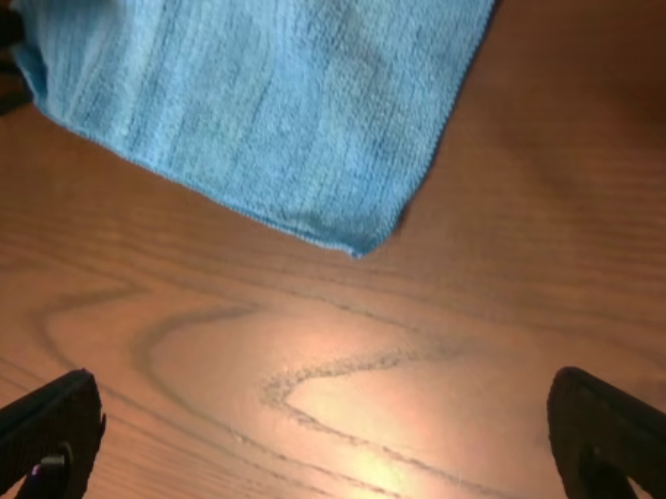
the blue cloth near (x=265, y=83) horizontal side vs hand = Left.
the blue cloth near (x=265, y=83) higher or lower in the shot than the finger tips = Higher.
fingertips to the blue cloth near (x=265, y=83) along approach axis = 0.20 m.
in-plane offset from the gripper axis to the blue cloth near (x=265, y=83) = Left 0.03 m, up 0.04 m.
